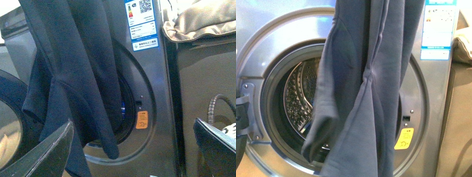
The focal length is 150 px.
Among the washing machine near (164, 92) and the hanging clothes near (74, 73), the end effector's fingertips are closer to the hanging clothes.
